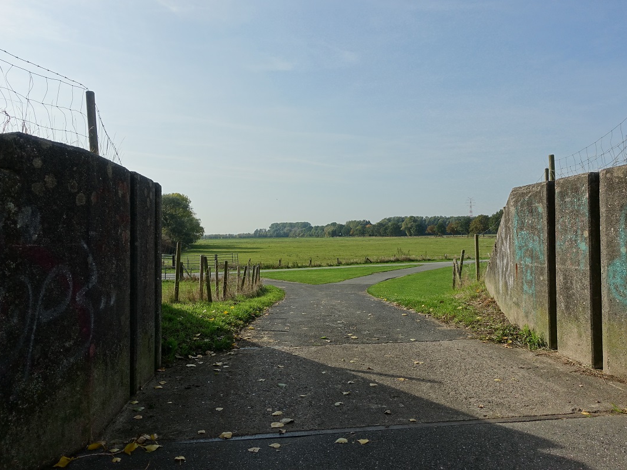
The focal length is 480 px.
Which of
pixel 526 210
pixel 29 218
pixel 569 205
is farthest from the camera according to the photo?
pixel 526 210

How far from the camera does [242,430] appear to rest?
4345mm

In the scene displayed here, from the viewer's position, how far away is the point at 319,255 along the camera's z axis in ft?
248

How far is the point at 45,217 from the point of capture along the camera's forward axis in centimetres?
362

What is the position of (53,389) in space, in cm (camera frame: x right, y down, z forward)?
(-195, 116, 362)

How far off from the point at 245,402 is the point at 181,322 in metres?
3.92

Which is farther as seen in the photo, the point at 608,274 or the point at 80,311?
the point at 608,274

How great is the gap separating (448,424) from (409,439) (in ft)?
1.72

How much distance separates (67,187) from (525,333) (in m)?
6.83

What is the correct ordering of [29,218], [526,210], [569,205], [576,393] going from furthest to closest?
[526,210]
[569,205]
[576,393]
[29,218]

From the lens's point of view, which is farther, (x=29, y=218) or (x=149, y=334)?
(x=149, y=334)

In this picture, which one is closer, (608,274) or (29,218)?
(29,218)

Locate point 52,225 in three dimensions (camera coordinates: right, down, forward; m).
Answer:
(-1.99, -0.07, 3.68)

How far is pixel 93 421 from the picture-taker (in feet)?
13.5

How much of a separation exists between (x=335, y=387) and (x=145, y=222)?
297 centimetres

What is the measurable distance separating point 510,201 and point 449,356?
323 cm

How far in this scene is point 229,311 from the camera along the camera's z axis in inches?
437

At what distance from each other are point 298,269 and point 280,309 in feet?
113

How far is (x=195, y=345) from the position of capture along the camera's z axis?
24.7 feet

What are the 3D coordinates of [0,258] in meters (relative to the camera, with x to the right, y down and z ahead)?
(-2.09, 0.16, 3.23)

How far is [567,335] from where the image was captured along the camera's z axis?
651 centimetres

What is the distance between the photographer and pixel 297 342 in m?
8.24

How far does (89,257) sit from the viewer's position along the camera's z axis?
4136 mm
